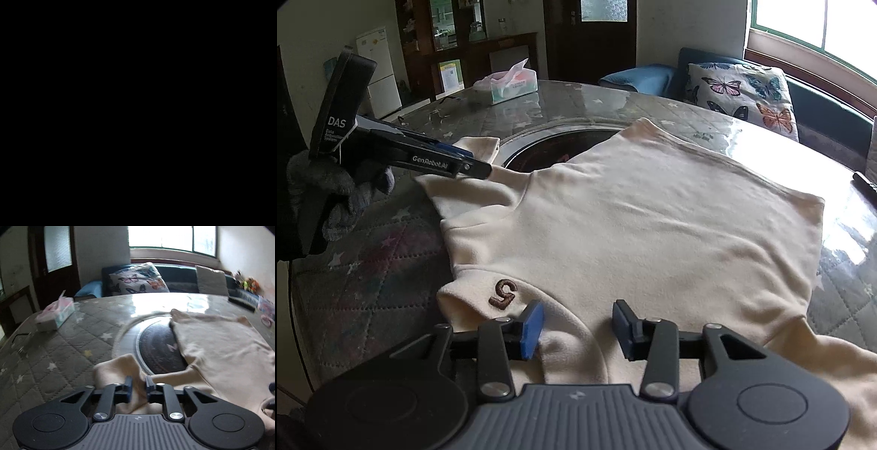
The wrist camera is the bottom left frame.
How far does the camera sit from pixel x=130, y=268, in inches? No need to be exact. Say it as you would aloud. fifty-seven inches
Pixel x=53, y=365 — depth, in inches? No need to be exact. Say it as you would aloud. eight inches
How far from the camera would you say pixel x=231, y=315 is, in inches? No need to be exact. Say it as you would aloud. fourteen inches
In the actual world, the remote seen at x=241, y=304 is how far from the quilted table cover seen at x=51, y=356, in inches? No need to be exact. Say it as you would aloud. thirty inches
Find out if the quilted table cover seen at x=51, y=356 is farther than 4.9 inches from the camera
(yes/no) yes
